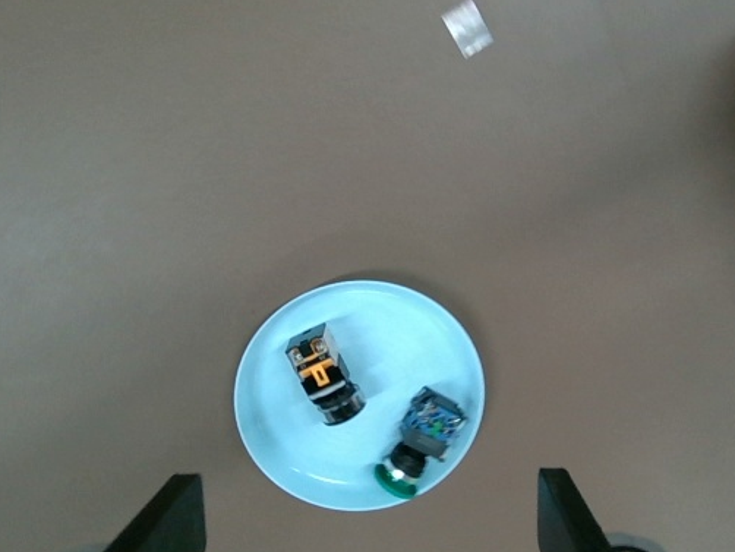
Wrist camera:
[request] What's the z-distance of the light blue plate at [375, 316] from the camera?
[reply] The camera is separated from the light blue plate at [375, 316] by 16.7 in.
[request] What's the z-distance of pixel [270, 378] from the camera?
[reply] The camera is separated from pixel [270, 378] by 17.1 in.
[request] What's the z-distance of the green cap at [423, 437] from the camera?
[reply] The camera is separated from the green cap at [423, 437] by 16.4 in.
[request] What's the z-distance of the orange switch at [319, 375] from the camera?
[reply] The camera is separated from the orange switch at [319, 375] by 15.6 in.
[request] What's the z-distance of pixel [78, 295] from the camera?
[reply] The camera is separated from pixel [78, 295] by 16.4 in.
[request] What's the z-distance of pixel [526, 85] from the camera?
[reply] The camera is separated from pixel [526, 85] by 15.5 in.
